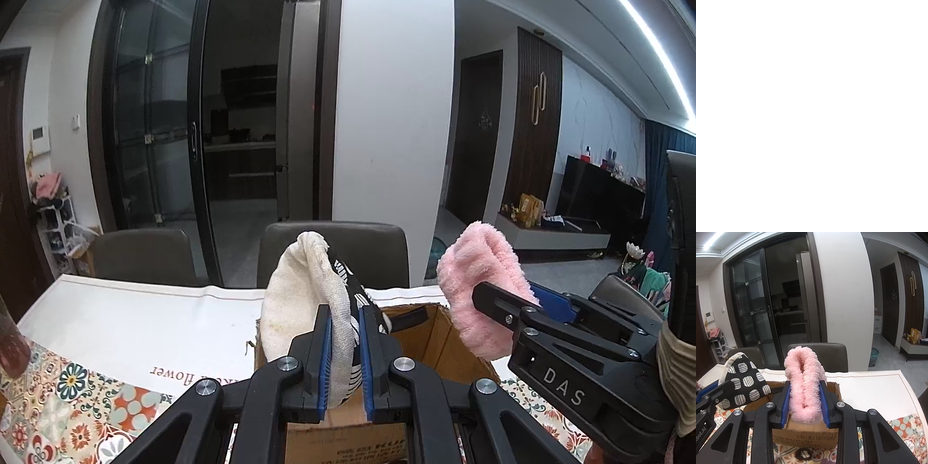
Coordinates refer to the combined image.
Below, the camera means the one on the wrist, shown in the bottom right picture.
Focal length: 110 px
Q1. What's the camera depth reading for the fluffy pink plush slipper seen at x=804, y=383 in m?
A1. about 0.10 meters

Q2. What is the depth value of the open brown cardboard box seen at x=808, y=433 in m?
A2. about 0.16 meters

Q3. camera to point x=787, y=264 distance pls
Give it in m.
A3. about 2.66 meters

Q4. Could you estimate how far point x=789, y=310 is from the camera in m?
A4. about 3.46 meters

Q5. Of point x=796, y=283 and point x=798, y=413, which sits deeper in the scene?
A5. point x=796, y=283

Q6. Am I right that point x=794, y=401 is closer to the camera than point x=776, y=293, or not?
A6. yes

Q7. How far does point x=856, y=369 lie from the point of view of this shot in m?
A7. about 1.49 meters

